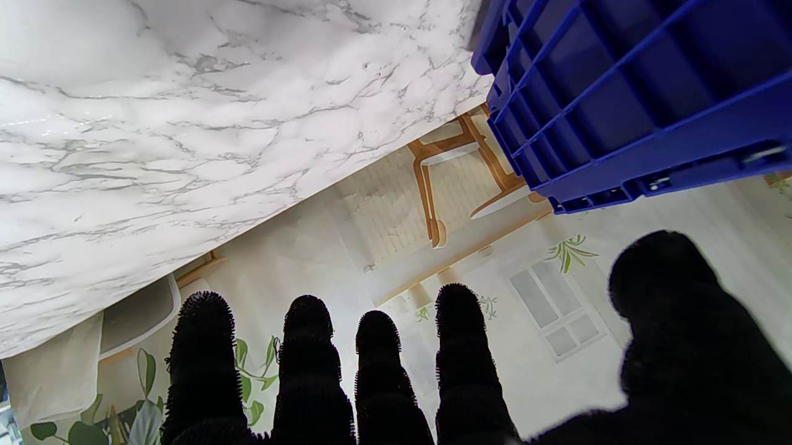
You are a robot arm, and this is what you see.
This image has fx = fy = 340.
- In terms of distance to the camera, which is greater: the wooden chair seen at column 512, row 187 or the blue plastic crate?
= wooden chair
